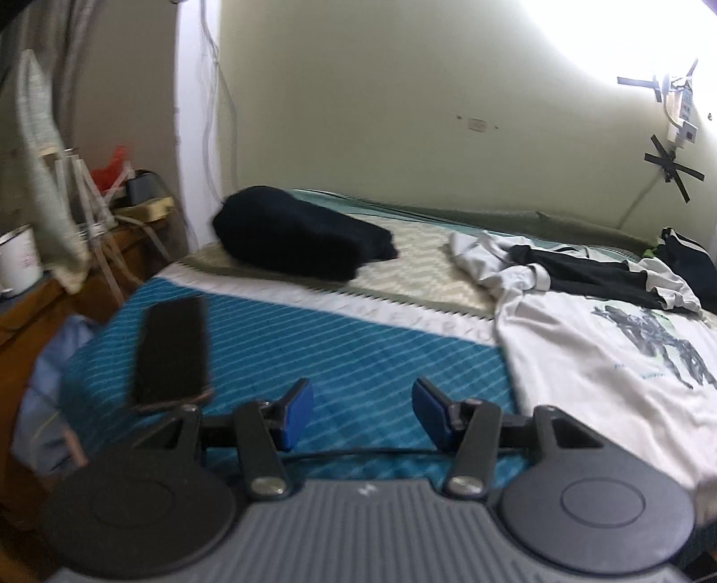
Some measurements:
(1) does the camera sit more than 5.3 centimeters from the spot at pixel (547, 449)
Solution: yes
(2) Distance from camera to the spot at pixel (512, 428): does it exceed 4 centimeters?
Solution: yes
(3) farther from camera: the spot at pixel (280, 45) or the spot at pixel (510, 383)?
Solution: spot at pixel (280, 45)
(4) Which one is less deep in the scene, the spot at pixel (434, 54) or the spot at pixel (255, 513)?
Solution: spot at pixel (255, 513)
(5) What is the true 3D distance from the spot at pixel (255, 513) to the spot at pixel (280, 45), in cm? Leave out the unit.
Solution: 81.8
